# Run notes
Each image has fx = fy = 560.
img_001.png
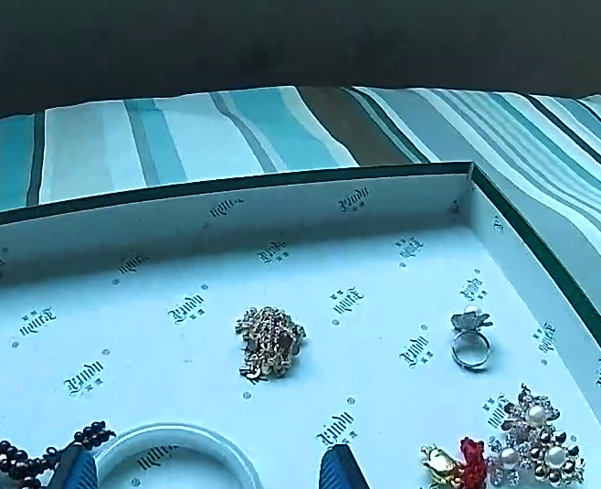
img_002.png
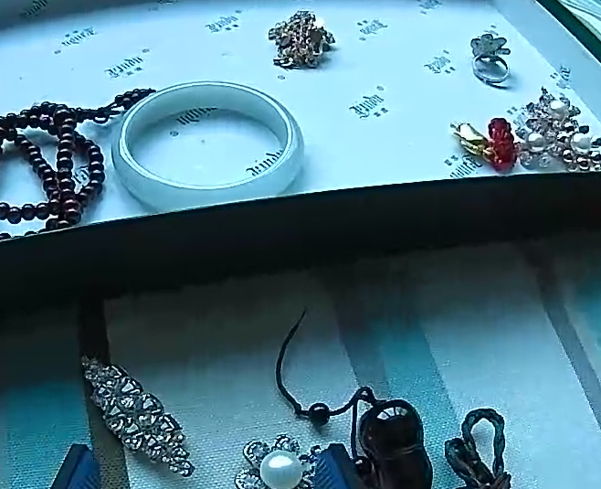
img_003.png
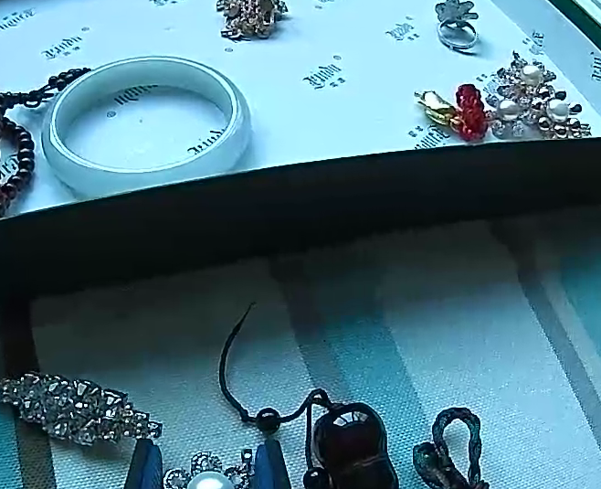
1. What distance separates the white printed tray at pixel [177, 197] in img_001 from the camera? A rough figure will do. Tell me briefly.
Roughly 28 cm.
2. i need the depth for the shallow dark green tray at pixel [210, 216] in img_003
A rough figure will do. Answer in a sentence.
I'd estimate 14 cm.
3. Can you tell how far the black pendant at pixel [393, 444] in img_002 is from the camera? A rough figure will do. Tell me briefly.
Somewhere near 13 cm.
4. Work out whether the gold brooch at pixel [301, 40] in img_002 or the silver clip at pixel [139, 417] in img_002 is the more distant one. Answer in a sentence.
The gold brooch is the more distant one.
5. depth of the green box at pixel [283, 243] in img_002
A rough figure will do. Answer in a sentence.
It's roughly 16 cm from the lens.
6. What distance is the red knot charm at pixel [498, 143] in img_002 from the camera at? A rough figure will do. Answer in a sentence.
The camera is 22 cm from the red knot charm at pixel [498, 143] in img_002.
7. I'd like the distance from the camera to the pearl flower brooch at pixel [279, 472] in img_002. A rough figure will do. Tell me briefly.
Maybe 13 cm.
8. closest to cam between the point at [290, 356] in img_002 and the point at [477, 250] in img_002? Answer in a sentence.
The point at [290, 356] in img_002 is in front.
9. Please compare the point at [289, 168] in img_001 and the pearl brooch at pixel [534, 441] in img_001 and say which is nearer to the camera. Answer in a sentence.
It looks like the pearl brooch at pixel [534, 441] in img_001 is nearer.
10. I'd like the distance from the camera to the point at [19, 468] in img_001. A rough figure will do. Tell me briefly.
Depth: 18 cm.
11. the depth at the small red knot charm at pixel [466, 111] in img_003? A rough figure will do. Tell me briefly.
Depth: 20 cm.
